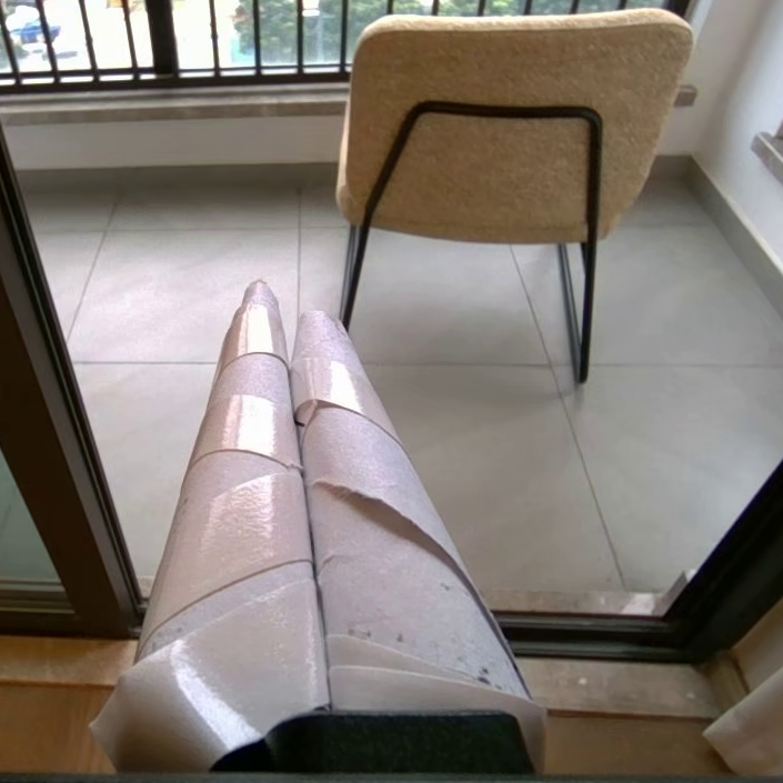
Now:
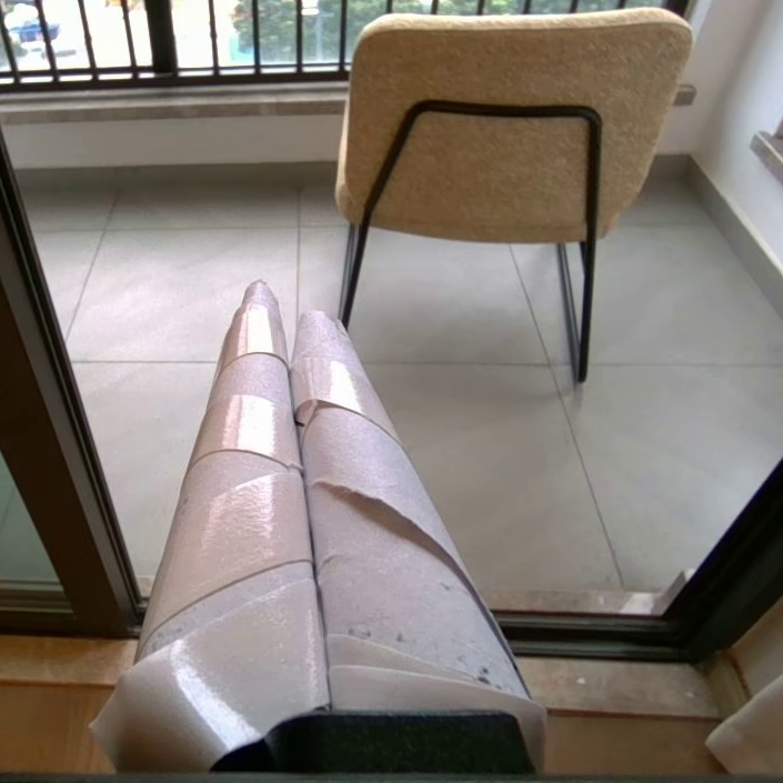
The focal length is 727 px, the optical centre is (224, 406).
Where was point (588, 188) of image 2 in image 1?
[588, 188]
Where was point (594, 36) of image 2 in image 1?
[595, 36]
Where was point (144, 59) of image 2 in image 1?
[145, 60]
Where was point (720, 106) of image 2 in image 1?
[721, 106]
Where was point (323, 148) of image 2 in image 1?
[324, 149]
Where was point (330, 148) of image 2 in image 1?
[331, 149]
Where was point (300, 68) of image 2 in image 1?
[301, 69]
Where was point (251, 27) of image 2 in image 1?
[252, 28]
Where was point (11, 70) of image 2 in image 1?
[12, 71]
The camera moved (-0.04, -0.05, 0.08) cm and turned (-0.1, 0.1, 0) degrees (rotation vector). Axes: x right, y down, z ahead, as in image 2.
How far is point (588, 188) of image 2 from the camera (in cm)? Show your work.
Match in image 1: (588, 188)
Lens distortion: small
Without the rotation = (588, 188) rotated by (0.1, -0.1, 0) degrees = (587, 187)
Disparity in x = 587 - 588 = -1 px, too small to triangulate
Estimated depth ≈ 133.0 cm
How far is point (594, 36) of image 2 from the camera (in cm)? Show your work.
Match in image 1: (595, 36)
Lens distortion: too large to triangulate
Estimated depth ≈ 110.8 cm
